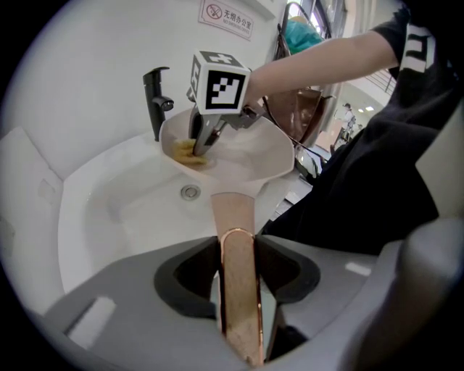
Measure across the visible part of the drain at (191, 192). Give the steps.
True size ≈ 5.4 cm
Opposite edges: (180, 192), (199, 192)
Apparent size = 199 - 180 = 19 px
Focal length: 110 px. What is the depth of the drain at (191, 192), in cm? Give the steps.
Depth = focal length × true size / apparent size = 110 × 5.4 / 19 = 31.3 cm
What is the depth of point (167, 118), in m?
0.322
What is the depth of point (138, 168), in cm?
23.0
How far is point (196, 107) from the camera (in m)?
0.193
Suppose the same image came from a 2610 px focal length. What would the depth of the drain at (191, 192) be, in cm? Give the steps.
Depth = focal length × true size / apparent size = 2610 × 5.4 / 19 = 741.8 cm
